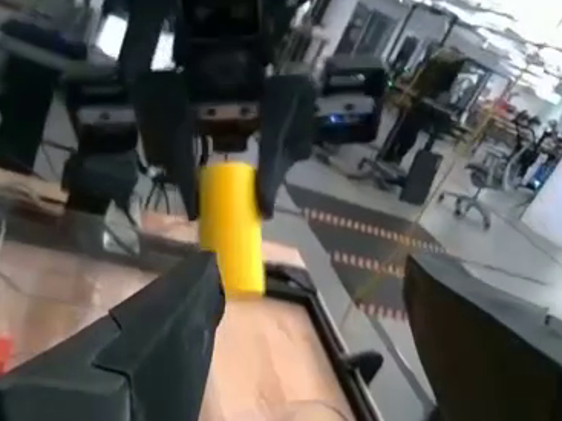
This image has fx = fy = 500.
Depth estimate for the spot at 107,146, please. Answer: 30 cm
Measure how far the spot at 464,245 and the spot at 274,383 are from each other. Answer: 447 cm
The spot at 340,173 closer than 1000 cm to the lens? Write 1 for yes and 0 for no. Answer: 1
